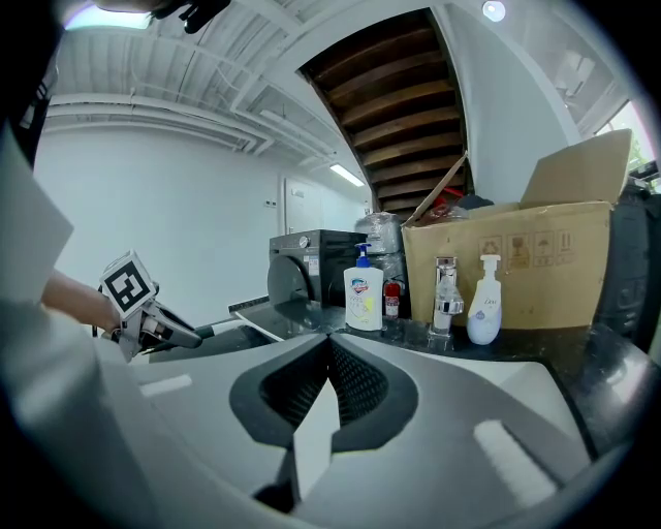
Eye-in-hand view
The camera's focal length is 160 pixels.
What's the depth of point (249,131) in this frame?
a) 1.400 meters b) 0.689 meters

a) 1.400 meters

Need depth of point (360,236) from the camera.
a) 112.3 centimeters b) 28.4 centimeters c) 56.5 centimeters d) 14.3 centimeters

a) 112.3 centimeters

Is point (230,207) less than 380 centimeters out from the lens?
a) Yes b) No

a) Yes

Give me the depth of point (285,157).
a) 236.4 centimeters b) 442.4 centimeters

a) 236.4 centimeters

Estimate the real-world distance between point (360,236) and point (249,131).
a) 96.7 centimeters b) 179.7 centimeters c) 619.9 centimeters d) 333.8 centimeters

b) 179.7 centimeters

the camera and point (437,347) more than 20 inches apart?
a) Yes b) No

b) No

